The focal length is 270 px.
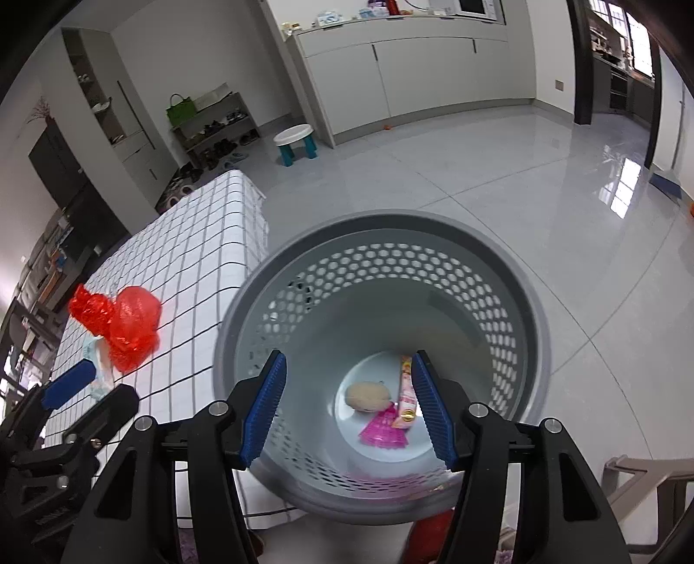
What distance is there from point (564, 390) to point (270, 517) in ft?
2.198

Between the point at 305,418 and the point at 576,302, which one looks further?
the point at 576,302

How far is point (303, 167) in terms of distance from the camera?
4.850 ft

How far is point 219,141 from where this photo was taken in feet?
7.473

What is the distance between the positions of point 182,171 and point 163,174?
0.372 metres

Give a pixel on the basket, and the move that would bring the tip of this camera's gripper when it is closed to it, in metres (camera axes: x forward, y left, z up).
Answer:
(381, 230), offset (0.135, -0.033, 0.104)

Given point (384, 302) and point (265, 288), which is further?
point (384, 302)

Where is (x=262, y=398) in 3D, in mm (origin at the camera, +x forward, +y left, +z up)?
(84, 29, -35)

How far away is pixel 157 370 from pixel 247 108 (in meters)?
3.026

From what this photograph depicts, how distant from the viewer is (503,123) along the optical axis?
1.345 m

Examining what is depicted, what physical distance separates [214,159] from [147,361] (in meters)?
2.733

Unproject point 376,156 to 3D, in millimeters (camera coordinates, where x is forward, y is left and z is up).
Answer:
(1324, -153, 768)

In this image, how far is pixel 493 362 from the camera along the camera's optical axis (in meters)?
0.225

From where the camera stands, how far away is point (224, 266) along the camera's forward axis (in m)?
0.311

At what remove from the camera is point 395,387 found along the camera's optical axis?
395 mm

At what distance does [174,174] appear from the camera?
7.309 ft

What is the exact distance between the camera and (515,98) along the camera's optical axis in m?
1.498

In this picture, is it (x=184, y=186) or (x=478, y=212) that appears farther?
(x=184, y=186)
